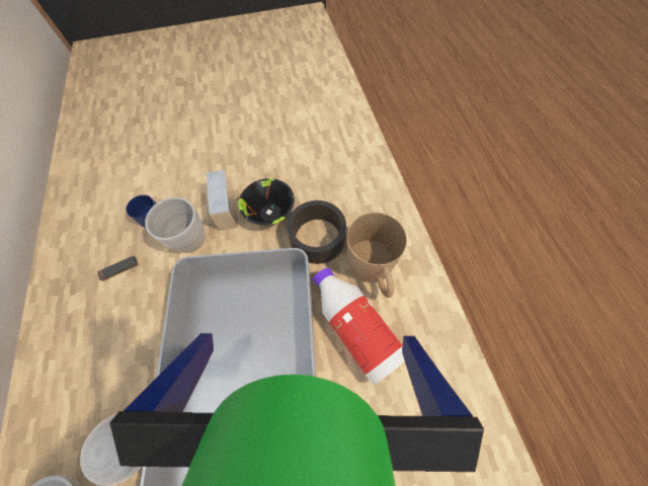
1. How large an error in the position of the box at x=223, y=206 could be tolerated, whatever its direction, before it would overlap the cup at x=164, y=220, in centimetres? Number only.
1.6
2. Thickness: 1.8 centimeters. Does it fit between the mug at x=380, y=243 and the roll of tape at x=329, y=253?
nope
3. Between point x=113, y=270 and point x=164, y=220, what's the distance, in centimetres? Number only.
11.5
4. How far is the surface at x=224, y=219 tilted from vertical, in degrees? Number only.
0
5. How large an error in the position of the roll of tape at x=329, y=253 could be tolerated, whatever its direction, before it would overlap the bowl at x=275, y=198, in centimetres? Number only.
0.6
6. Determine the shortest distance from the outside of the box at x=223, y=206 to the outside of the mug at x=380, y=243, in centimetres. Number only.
19.5
